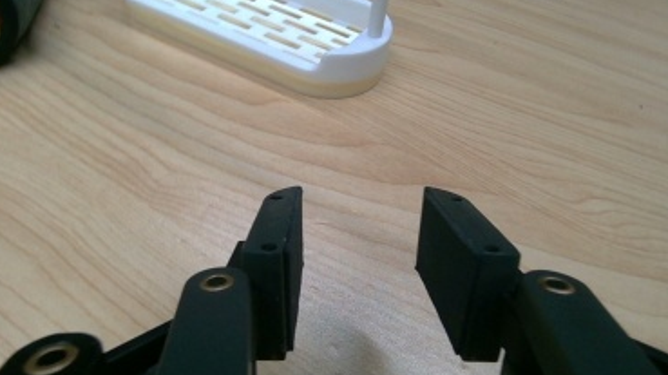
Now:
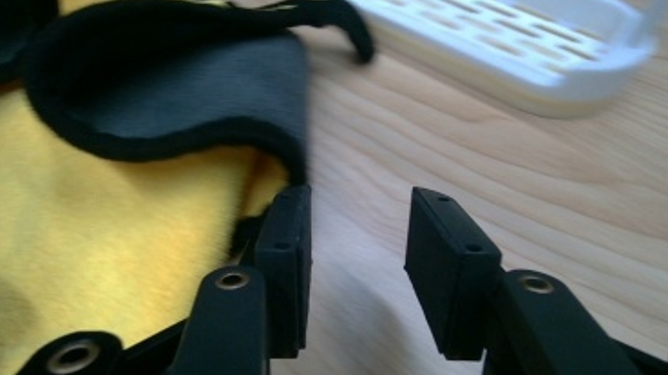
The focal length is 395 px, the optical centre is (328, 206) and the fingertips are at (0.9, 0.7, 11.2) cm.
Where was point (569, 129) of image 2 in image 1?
[338, 106]
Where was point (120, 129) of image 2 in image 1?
out of view
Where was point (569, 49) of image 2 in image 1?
[337, 41]
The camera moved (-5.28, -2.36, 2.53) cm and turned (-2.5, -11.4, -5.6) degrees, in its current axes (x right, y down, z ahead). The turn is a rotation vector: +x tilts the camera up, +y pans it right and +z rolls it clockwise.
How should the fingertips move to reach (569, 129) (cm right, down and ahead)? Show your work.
In image 1: (338, 106)
Lens distortion: small
Without the rotation = (338, 106) rotated by (2.5, 11.4, 5.6) degrees = (430, 90)
Parallax in x = 430 - 569 = -139 px
Pixels from centre = 430 - 328 = 102 px
Depth = (focal length * move right - pixels from centre * move ahead) / parallax = (395 * (-5.28) - 102 * 2.53) / (-139) = (-2085.6 - 258.06) / (-139) = -2343.66 / (-139) = 16.9 cm
Right of the camera = (x - centre x) * depth / focal length = (569 - 328) * 16.9 / 395 = 10.3 cm
Down from the camera = (y - centre y) * depth / focal length = (129 - 206) * 16.9 / 395 = -3.3 cm
Offset = (right, down, depth) - fingertips = (10.3, -3.3, 16.9) - (0.9, 0.7, 11.2) = (9.4, -4.0, 5.7) cm
Would the fingertips close on that exact spot? no
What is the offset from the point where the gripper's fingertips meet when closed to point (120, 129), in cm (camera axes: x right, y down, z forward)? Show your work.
In image 1: out of view, so can't triangulate
Depth ≈ 9.3 cm
Right of the camera = (x - centre x) * depth / focal length = (120 - 328) * 9.3 / 395 = -4.9 cm
Down from the camera = (y - centre y) * depth / focal length = (129 - 206) * 9.3 / 395 = -1.8 cm
Offset = (right, down, depth) - fingertips = (-4.9, -1.8, 9.3) - (0.9, 0.7, 11.2) = (-5.8, -2.5, -1.9) cm
Would the fingertips close on that exact spot? no
